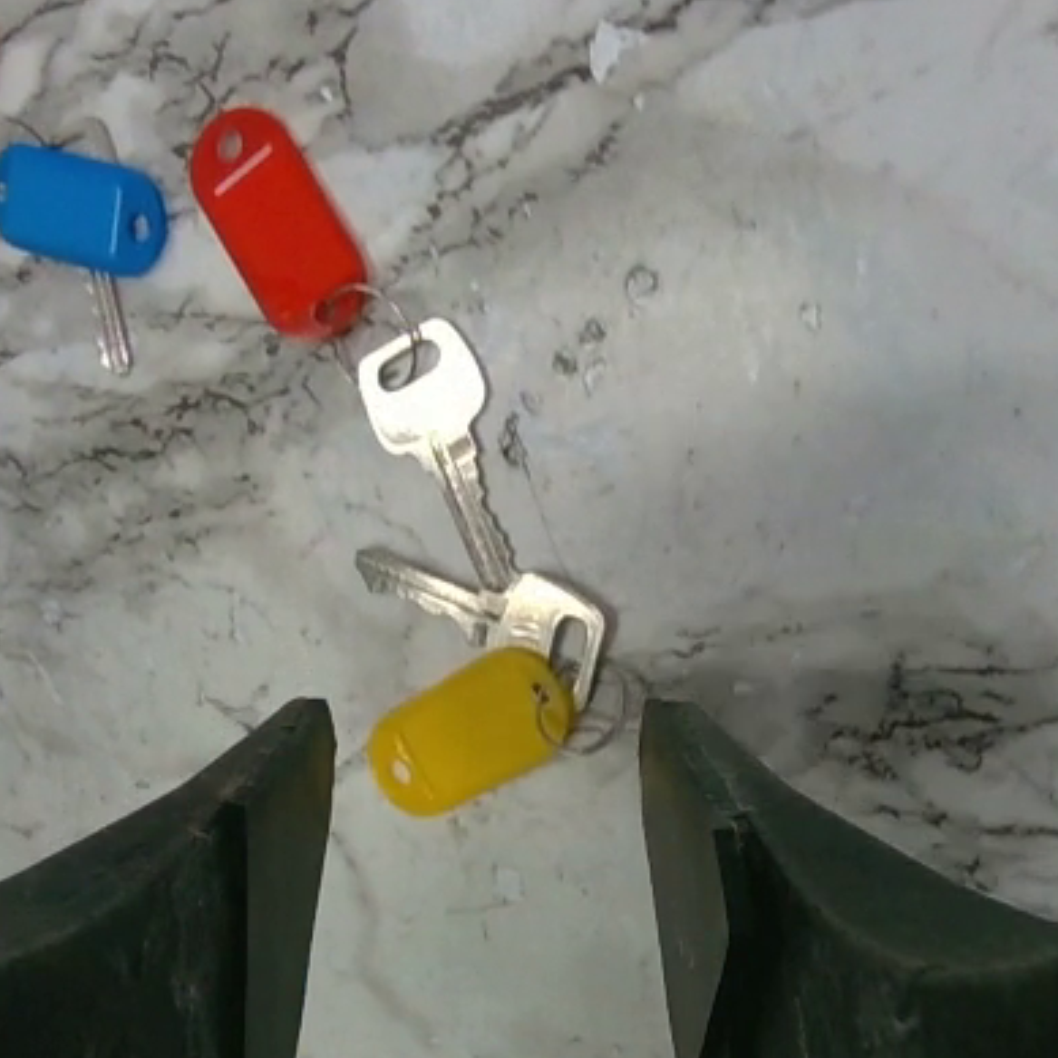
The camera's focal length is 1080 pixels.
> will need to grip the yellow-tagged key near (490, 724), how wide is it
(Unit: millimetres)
22
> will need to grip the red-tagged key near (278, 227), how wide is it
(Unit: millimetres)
23
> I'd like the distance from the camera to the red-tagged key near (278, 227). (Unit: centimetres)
20
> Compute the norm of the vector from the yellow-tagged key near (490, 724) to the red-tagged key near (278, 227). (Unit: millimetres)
101
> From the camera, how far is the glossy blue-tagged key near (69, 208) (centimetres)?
22
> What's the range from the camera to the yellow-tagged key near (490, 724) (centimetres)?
20
